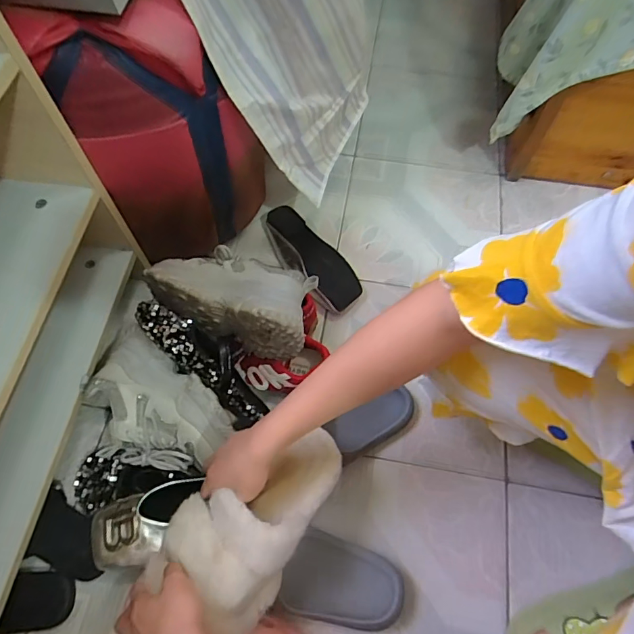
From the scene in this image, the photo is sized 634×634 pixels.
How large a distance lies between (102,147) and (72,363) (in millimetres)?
332

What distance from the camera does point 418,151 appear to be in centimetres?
94.4

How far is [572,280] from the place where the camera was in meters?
0.252

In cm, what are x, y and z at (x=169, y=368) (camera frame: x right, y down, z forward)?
(-20.4, 7.0, 60.6)

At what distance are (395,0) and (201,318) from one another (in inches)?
40.20

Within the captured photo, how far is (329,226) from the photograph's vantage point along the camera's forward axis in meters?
0.834

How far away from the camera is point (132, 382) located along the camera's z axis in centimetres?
59.1

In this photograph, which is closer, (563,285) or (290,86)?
(563,285)

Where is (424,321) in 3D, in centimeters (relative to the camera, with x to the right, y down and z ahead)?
(8.2, 0.3, 33.5)

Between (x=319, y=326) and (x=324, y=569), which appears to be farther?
(x=319, y=326)

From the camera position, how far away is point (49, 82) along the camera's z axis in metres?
0.486

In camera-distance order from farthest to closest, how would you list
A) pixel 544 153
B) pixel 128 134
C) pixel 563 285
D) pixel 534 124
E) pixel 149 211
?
pixel 544 153, pixel 534 124, pixel 149 211, pixel 128 134, pixel 563 285

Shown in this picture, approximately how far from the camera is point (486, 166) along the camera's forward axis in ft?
3.002

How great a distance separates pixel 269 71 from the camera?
0.580 metres

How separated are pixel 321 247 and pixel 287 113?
0.250m

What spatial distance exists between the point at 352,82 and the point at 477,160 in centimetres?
38.4

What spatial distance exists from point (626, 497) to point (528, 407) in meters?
0.130

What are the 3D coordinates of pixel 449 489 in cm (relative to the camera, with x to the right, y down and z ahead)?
(19.3, 25.1, 63.9)

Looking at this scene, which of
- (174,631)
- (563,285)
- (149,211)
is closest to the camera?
(563,285)

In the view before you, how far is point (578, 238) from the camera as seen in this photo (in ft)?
0.820

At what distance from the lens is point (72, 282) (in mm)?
673

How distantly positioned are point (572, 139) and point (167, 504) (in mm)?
899

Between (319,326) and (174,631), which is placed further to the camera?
(319,326)
